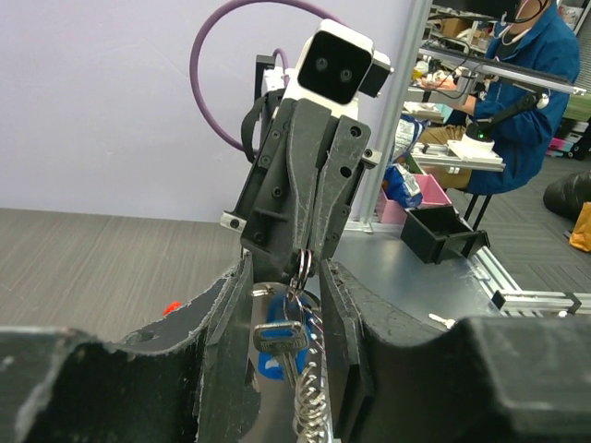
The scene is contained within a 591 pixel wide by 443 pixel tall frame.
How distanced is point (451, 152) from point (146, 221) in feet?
3.560

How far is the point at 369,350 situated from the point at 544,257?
2827mm

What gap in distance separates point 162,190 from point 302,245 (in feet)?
2.407

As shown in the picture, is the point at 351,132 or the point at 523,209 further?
the point at 523,209

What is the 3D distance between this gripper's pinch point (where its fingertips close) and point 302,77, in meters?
0.151

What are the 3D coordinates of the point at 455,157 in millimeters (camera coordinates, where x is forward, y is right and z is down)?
(1303, 576, -239)

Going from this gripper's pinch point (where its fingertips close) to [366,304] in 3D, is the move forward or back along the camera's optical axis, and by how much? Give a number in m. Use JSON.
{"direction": "back", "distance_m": 0.056}

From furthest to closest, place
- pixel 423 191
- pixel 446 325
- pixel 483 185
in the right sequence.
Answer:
1. pixel 483 185
2. pixel 423 191
3. pixel 446 325

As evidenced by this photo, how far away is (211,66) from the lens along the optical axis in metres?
0.691

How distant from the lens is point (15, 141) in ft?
2.414

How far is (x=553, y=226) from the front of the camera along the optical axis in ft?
9.013

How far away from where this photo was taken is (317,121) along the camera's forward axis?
219 mm

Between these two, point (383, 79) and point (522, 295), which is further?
point (522, 295)

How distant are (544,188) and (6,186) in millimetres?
3903

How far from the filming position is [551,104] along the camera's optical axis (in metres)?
1.184

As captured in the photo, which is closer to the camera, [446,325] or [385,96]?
[446,325]

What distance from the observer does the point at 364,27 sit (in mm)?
667

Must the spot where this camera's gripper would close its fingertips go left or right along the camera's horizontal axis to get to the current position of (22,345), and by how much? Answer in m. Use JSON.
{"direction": "left", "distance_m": 0.022}

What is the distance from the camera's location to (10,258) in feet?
2.150

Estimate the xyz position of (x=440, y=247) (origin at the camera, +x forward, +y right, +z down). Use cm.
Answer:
(76.6, 30.4, 5.2)

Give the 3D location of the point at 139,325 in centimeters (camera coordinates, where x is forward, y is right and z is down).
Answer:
(56.3, -24.5, 15.9)

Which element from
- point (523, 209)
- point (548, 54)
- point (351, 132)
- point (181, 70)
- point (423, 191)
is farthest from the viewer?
point (523, 209)

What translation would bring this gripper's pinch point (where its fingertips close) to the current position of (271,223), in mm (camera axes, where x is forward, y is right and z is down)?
(67, -12, -18)

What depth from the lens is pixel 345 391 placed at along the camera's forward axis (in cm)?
8.5

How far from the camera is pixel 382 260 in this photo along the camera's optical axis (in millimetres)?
789

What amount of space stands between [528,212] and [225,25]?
3.009m

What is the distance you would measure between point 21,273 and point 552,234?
310.0 cm
